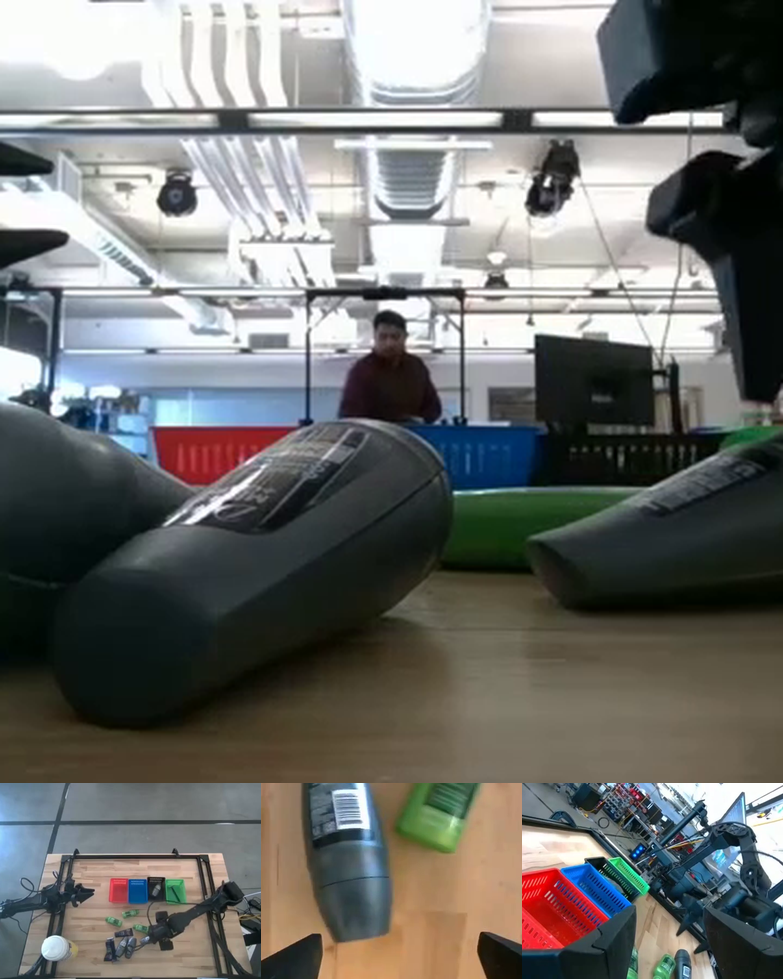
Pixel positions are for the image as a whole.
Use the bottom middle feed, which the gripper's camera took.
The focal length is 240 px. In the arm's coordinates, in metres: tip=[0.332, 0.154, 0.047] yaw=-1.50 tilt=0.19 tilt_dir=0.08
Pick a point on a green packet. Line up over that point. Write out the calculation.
Green packet: pixel (440, 805)
Going straight down, the gripper lands at: (399, 919)
Offset right in the picture ≈ 0.020 m
Offset up in the picture ≈ 0.069 m
Picture right, in the arm's axes = (cos(yaw), sin(yaw)) = (cos(-1.50), sin(-1.50)) = (0.071, -0.997)
Picture up, in the arm's axes = (-sin(yaw), cos(yaw)) = (0.997, 0.071)
Move = offset right × picture right + offset up × picture up = 0.020 × (0.071, -0.997) + 0.069 × (0.997, 0.071) = (0.070, -0.015) m
New position = tip + move = (0.332, 0.154) + (0.070, -0.015) = (0.402, 0.139) m
Length of the move = √(0.070² + (-0.015)²) = 0.072 m
Lined up before moving (within 0.02 m)? 0.072 ≥ 0.02, so no
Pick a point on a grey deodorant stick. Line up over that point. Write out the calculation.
Grey deodorant stick: pixel (345, 851)
Going straight down, the gripper lands at: (399, 919)
Offset right in the picture ≈ -0.030 m
Offset up in the picture ≈ 0.043 m
Picture right, in the arm's axes = (cos(yaw), sin(yaw)) = (cos(-1.50), sin(-1.50)) = (0.071, -0.997)
Picture up, in the arm's axes = (-sin(yaw), cos(yaw)) = (0.997, 0.071)
Move = offset right × picture right + offset up × picture up = -0.030 × (0.071, -0.997) + 0.043 × (0.997, 0.071) = (0.041, 0.033) m
New position = tip + move = (0.332, 0.154) + (0.041, 0.033) = (0.373, 0.187) m
Length of the move = √(0.041² + 0.033²) = 0.053 m
Lined up before moving (within 0.02 m)? 0.053 ≥ 0.02, so no
